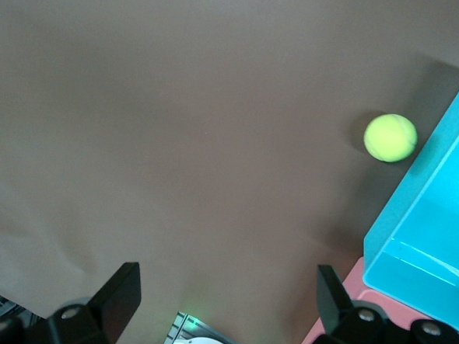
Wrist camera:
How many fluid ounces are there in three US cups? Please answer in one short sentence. Three US cups contain 24 US fluid ounces.
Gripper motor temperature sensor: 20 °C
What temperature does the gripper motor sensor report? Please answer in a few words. 20 °C
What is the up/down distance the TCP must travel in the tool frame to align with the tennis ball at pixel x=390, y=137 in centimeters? up by 6.4
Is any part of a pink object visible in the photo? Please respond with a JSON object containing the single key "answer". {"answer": "yes"}
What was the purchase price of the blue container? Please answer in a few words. The photo cannot show that.
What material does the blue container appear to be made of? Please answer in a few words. Plastic, it appears.
